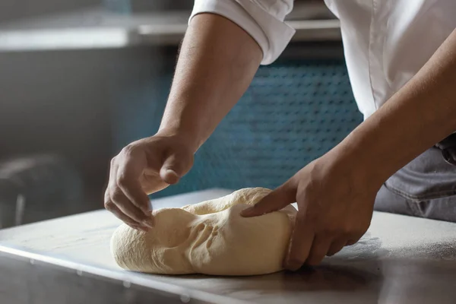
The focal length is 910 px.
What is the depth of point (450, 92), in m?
1.22
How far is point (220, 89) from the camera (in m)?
1.54
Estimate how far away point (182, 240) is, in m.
1.29
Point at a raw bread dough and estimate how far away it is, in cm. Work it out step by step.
Position in the image: (208, 239)
Endpoints: (111, 250), (290, 230)
Size in pixels = sqrt((290 - 111)**2 + (250 - 230)**2) = 180 px
Physical size ~ 25.0 cm
Depth = focal length * physical size / size in pixels = 910 * 25.0 / 180 = 126.4 cm
